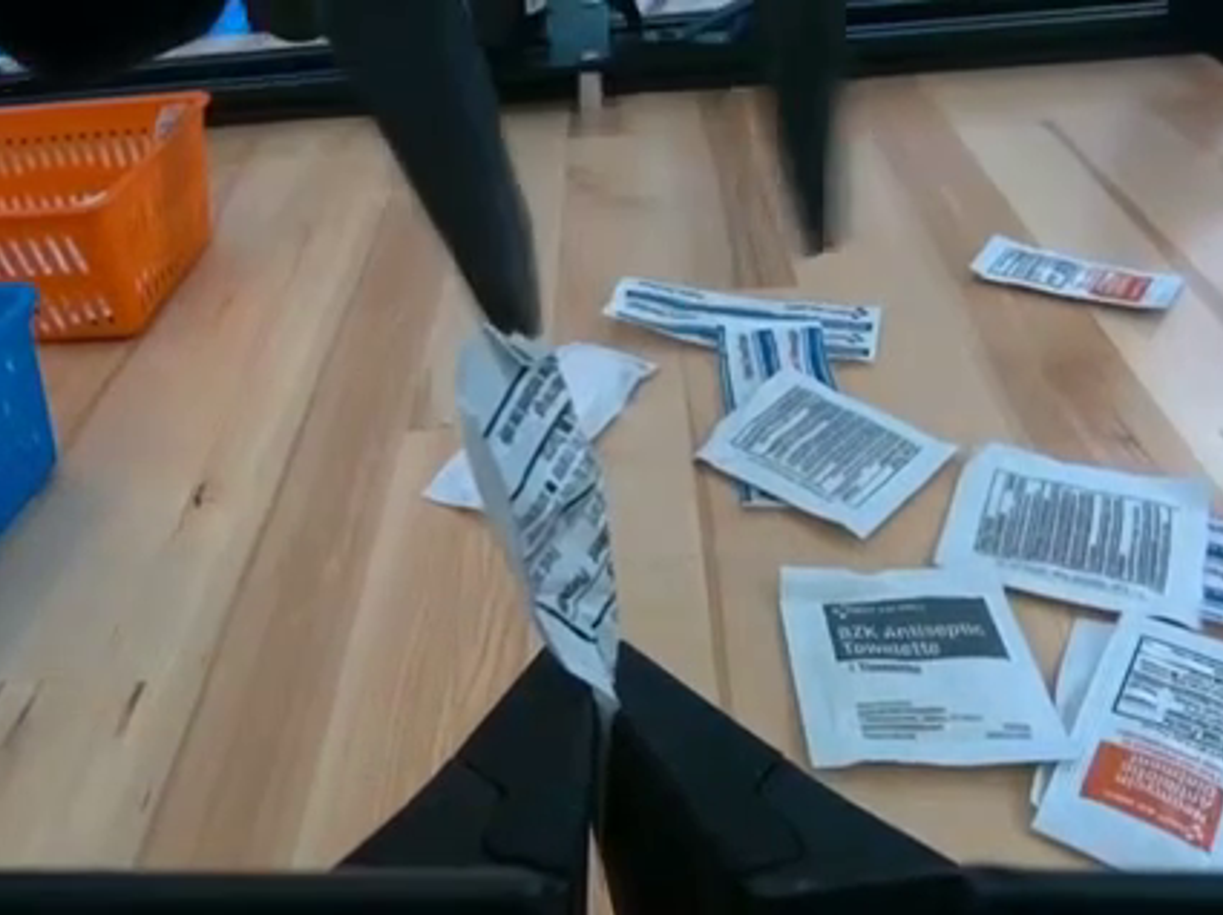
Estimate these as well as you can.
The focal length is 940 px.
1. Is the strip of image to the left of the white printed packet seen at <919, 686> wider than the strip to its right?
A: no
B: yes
B: yes
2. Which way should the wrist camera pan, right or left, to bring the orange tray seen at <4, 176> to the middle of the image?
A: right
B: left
B: left
